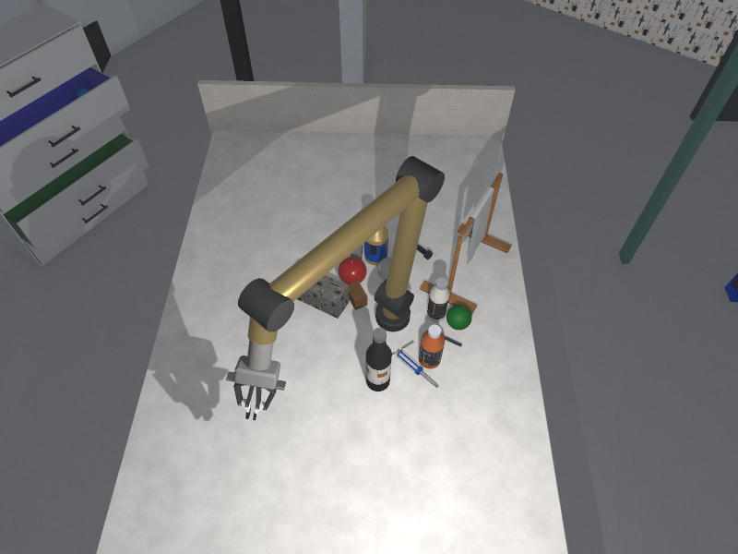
the ball at (458, 317) depth estimate (m) ... 1.48
lens-to-box at (327, 296) distance (m) ... 1.50
how much farther the spot at pixel (430, 255) is than the bottle at (378, 362) (m) ... 0.35
the spot at pixel (430, 255) → the bottle at (378, 362) length (m) ... 0.46
